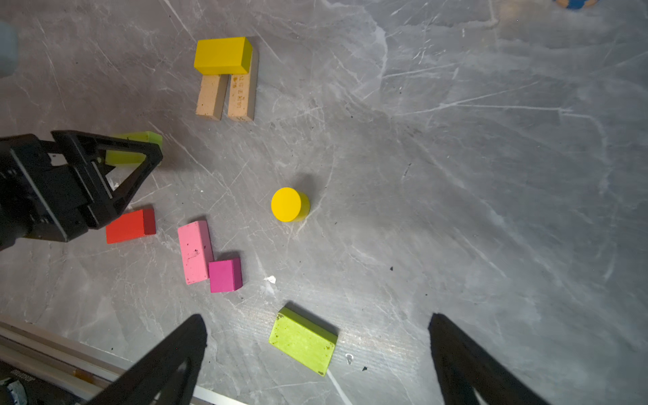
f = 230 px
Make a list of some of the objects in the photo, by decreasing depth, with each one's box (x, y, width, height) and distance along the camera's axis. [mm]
1. natural wooden block: [196, 75, 32, 46], 260 mm
2. natural wooden block: [228, 50, 31, 71], 250 mm
3. pink rectangular block: [178, 221, 36, 64], 247 mm
4. yellow rectangular block: [194, 37, 58, 38], 239 mm
5. pink rectangular block: [209, 258, 34, 35], 236 mm
6. yellow cylinder: [271, 187, 39, 35], 209 mm

